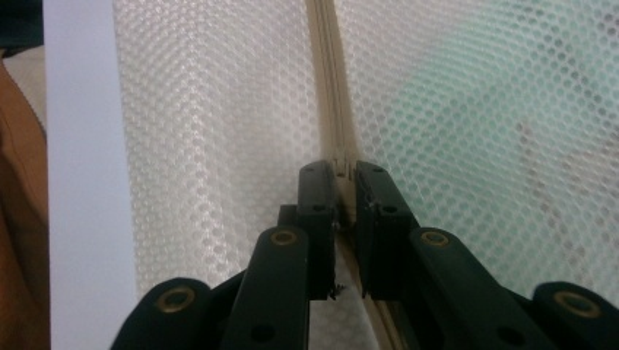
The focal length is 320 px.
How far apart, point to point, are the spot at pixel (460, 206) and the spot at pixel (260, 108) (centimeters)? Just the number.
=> 7.4
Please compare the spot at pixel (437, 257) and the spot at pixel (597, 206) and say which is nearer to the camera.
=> spot at pixel (437, 257)
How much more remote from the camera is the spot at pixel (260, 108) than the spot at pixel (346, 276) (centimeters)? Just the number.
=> 2.0
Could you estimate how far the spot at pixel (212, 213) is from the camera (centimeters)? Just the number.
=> 9.8
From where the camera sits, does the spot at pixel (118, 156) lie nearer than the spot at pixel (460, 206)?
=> no
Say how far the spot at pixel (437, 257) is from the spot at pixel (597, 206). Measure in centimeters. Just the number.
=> 7.0
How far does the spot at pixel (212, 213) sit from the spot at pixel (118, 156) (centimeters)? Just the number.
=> 5.2
